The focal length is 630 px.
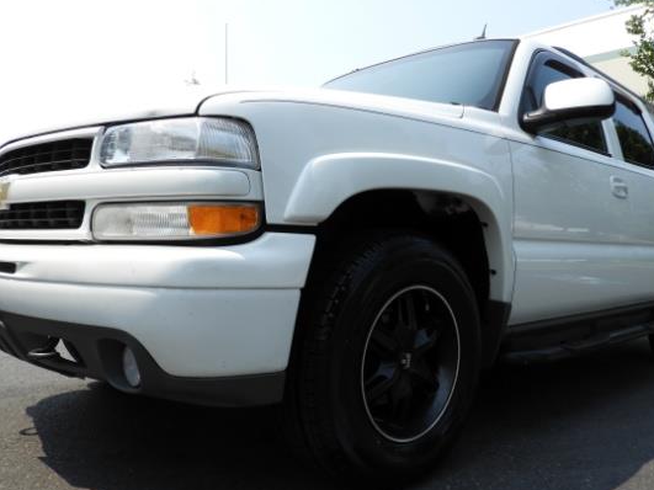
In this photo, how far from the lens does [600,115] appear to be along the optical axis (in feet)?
8.38

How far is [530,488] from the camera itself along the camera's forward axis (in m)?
2.11

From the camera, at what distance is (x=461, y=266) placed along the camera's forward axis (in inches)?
94.5

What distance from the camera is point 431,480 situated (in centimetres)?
216

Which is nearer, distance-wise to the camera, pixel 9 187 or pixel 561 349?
pixel 9 187

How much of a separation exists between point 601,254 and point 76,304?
2405 millimetres

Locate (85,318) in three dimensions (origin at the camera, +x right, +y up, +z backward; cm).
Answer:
(-66, -20, -175)

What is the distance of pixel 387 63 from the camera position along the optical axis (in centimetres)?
360

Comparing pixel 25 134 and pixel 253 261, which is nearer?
pixel 253 261

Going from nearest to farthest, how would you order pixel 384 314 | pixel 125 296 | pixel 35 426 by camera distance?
pixel 125 296, pixel 384 314, pixel 35 426

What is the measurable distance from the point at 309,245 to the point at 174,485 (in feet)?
3.10

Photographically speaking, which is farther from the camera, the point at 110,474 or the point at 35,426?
the point at 35,426

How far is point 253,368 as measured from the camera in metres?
1.71

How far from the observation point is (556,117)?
259 cm

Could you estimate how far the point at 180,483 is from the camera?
6.86 ft

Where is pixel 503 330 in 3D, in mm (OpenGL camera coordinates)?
(709, -344, -2506)

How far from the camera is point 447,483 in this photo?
2.15m

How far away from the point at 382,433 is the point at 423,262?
1.88 ft

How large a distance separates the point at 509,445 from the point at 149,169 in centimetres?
179

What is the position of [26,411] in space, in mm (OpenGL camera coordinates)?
(-1338, -745, -2865)

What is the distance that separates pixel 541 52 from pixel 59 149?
2.23m

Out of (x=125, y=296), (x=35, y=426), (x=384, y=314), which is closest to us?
(x=125, y=296)

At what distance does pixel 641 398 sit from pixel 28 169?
3.21 m
